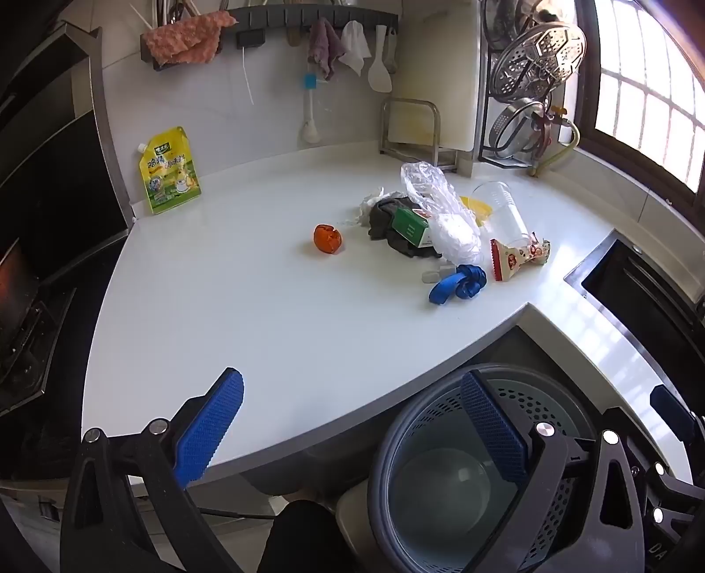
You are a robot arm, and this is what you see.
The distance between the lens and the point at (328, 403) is 185 mm.
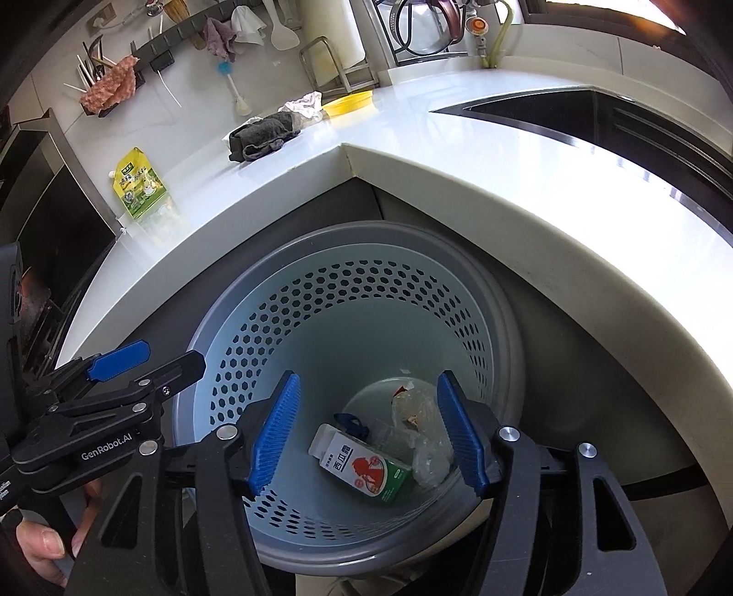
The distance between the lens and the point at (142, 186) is 515 mm.
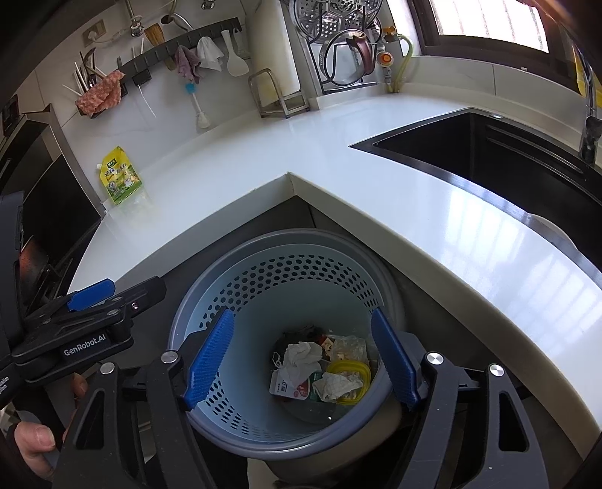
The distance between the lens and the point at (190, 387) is 61 mm.
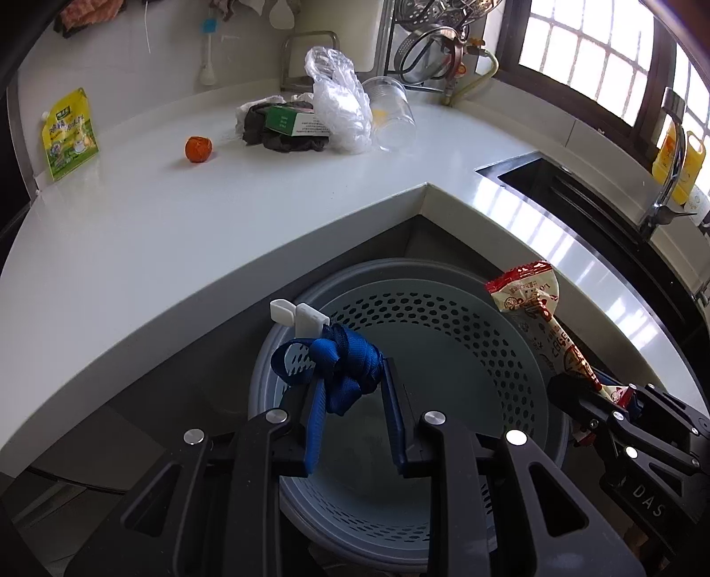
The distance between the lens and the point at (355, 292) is 255 mm.
